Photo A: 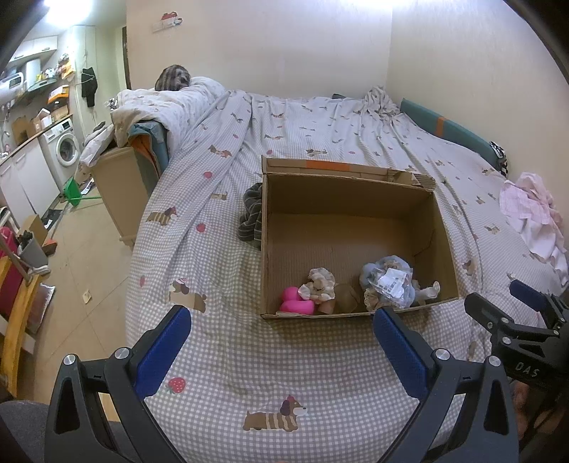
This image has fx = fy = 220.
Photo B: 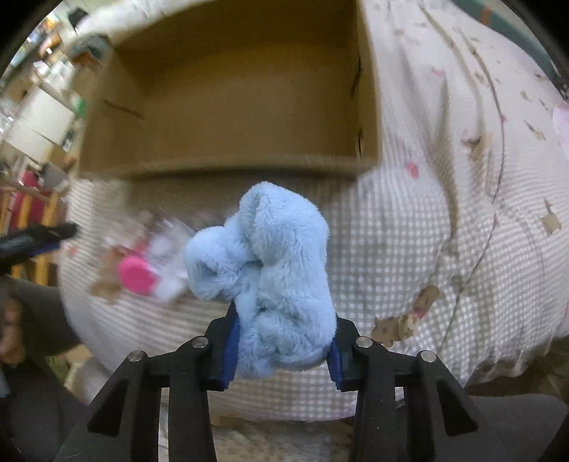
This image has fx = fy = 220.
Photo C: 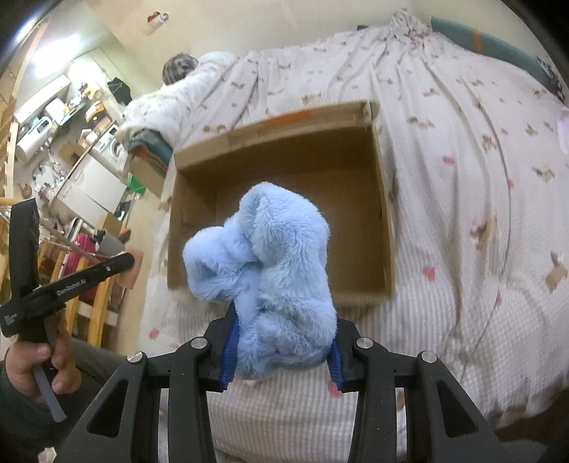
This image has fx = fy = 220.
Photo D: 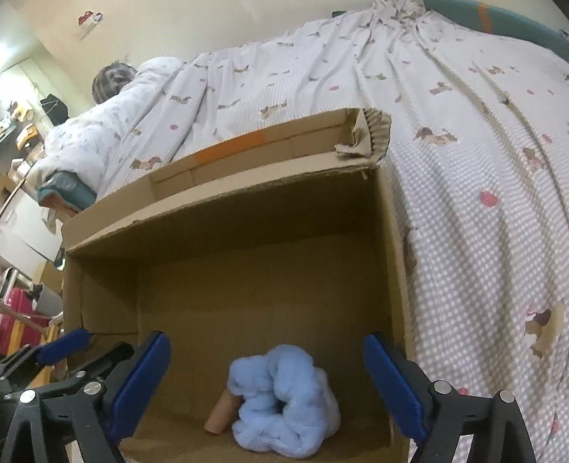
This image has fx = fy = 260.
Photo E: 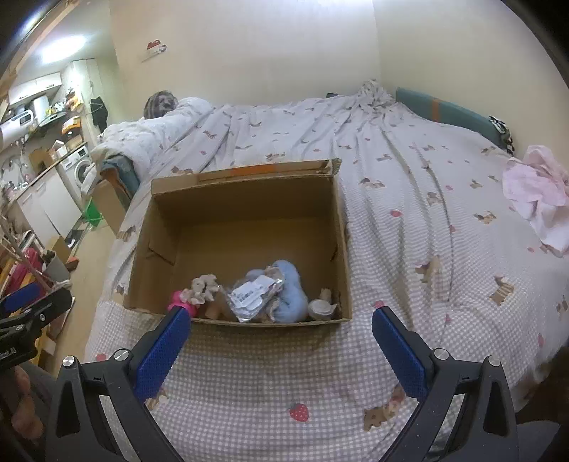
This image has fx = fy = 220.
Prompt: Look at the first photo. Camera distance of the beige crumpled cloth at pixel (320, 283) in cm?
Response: 29.1

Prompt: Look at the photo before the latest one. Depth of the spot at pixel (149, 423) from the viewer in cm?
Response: 18.4

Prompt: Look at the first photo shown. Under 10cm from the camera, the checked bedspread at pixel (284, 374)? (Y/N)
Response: N

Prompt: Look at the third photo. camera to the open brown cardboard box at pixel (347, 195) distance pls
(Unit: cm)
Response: 29.7

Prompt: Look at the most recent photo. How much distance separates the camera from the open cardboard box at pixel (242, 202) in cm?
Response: 33.1

